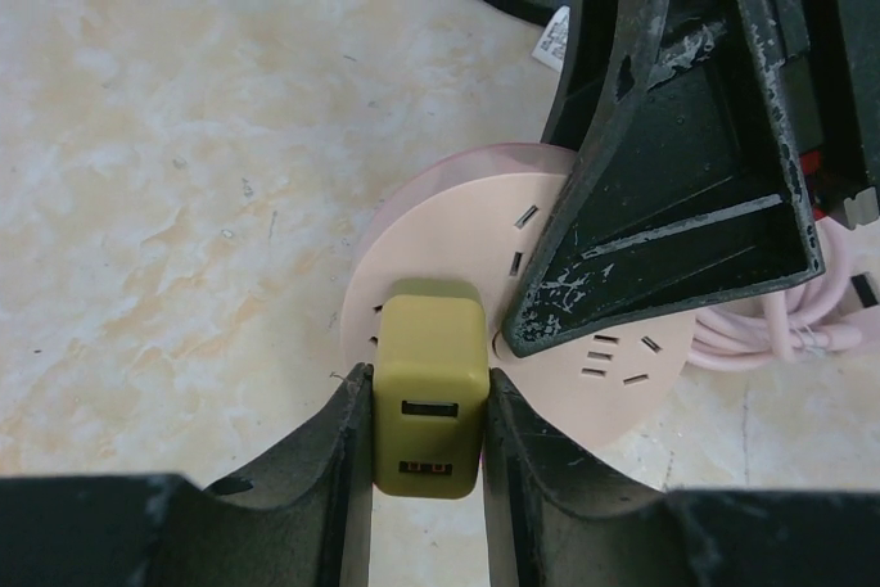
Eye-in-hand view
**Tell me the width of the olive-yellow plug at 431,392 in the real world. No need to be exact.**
1 in.

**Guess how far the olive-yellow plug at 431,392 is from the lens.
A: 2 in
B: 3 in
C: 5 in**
C

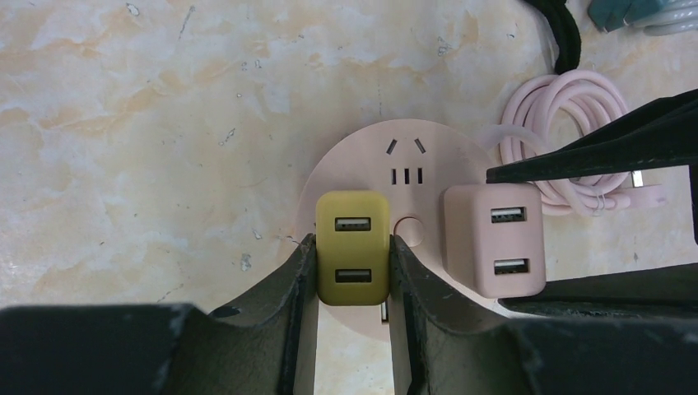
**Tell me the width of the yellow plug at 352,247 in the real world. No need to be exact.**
1 in.

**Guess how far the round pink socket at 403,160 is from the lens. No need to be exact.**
7 in.

